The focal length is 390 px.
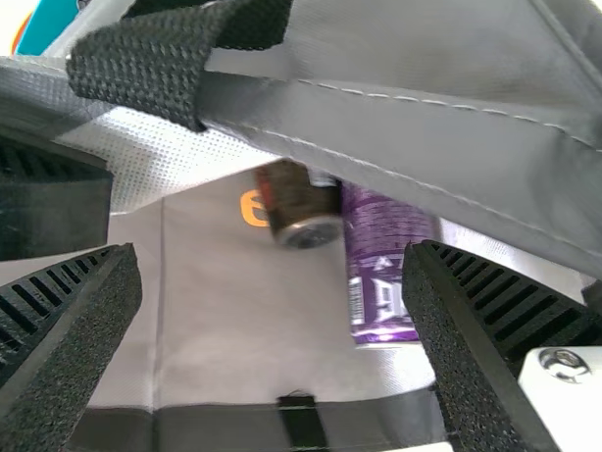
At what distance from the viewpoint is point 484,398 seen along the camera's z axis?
0.065m

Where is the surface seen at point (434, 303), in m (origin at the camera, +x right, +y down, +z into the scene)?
(0.031, 0.018, 0.090)

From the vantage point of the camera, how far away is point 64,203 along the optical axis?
93mm

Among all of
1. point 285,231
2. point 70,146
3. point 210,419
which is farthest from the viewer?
point 285,231

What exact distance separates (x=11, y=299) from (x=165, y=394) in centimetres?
15.6

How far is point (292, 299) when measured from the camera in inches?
11.65

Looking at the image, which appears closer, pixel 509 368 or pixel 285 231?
pixel 509 368

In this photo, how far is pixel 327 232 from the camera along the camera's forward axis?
0.975ft

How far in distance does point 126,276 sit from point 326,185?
0.647 feet

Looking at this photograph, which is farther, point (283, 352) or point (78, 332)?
point (283, 352)

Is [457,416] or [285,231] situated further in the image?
[285,231]

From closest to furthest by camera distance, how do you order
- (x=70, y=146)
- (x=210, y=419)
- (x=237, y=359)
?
(x=70, y=146) < (x=210, y=419) < (x=237, y=359)

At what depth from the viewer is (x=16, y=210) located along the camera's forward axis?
3.41 inches

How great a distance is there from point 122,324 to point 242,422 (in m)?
0.139

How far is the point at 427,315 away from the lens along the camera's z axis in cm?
9.5

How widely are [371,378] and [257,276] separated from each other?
11.3cm

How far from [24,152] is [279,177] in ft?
0.681

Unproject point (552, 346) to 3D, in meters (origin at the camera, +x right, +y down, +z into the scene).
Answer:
(0.046, 0.022, 0.070)

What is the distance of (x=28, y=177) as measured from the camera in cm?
8.6

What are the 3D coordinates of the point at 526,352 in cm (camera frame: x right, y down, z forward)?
(4.2, 2.3, 7.1)

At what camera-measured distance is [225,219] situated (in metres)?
0.323

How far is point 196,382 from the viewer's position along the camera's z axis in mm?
225
